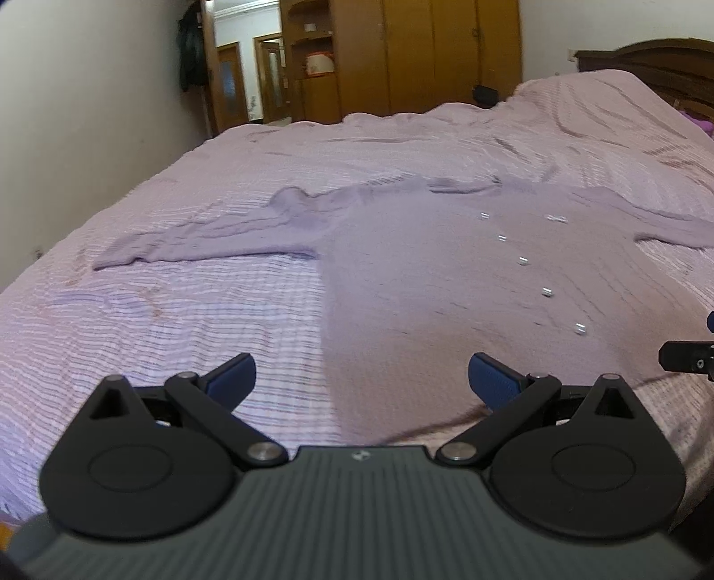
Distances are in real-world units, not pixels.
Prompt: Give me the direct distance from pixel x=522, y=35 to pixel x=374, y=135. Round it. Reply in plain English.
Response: I'd say 239 centimetres.

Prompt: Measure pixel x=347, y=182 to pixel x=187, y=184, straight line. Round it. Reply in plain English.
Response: Approximately 43 centimetres.

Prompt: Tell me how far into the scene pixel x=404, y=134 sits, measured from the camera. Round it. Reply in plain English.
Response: I'd say 108 centimetres.

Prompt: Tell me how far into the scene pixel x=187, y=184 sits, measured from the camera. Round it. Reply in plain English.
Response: The depth is 75 centimetres.

